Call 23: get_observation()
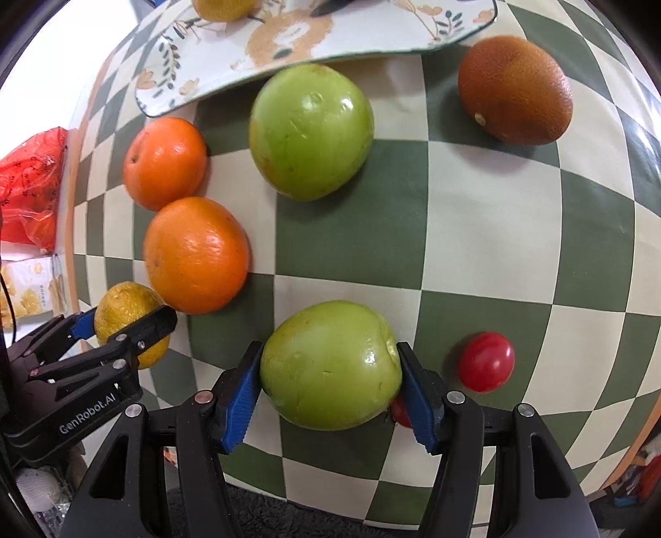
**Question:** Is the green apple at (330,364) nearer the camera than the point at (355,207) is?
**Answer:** yes

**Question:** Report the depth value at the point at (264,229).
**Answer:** around 13.9 cm

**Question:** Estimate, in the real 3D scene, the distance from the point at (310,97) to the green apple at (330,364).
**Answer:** around 9.3 cm

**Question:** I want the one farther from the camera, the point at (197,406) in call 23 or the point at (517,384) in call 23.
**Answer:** the point at (517,384) in call 23

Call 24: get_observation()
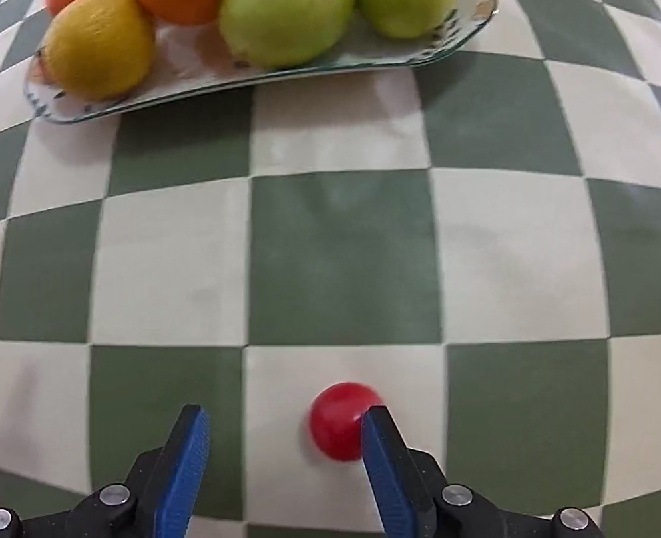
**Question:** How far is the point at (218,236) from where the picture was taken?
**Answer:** around 17.4 cm

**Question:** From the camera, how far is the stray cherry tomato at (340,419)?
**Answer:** around 13.6 cm

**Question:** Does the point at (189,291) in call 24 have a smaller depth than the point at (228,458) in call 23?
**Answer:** yes

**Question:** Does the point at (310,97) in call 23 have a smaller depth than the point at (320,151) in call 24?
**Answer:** yes

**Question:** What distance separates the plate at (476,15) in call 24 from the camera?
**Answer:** around 16.7 cm

